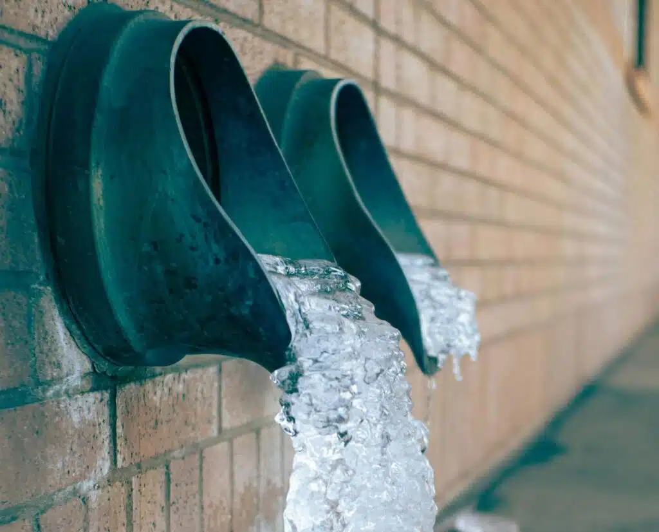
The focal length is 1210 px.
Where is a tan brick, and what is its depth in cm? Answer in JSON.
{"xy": [165, 413], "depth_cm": 84.4}
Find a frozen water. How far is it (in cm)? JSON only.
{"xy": [442, 311], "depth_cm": 102.4}
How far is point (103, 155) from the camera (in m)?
0.729
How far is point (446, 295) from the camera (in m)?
1.034
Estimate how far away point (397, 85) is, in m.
1.261
